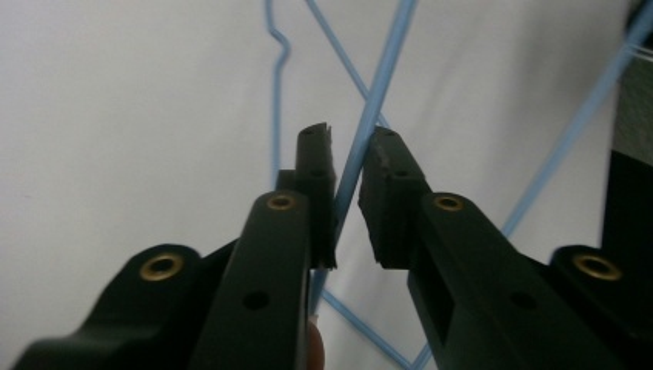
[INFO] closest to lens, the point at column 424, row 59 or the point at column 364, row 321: The point at column 364, row 321.
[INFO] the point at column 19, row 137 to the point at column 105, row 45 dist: 3.4 inches.
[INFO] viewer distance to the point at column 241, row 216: 8.3 inches.
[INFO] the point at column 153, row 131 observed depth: 8.9 inches.
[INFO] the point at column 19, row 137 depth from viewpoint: 8.7 inches.
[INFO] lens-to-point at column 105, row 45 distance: 9.7 inches.
